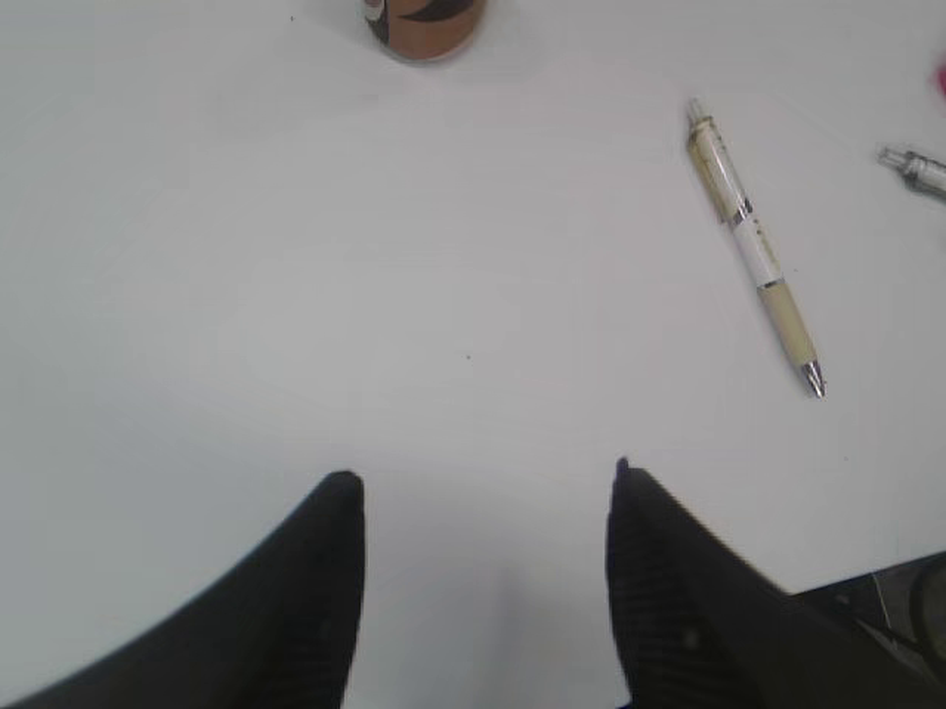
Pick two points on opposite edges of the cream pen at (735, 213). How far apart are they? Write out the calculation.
Physical size ≈ 14.5 cm
Endpoints: (689, 111), (820, 398)
Size in pixels = √((820 - 689)² + (398 - 111)²) = 315 px
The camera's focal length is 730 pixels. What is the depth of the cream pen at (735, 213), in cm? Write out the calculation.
Distance = focal length × physical size / size in pixels = 730 × 14.5 / 315 = 33.6 cm
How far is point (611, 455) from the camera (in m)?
0.319
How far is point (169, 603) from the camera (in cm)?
29.6
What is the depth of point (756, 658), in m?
0.069
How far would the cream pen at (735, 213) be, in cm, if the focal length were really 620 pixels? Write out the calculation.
Distance = focal length × physical size / size in pixels = 620 × 14.5 / 315 = 28.5 cm
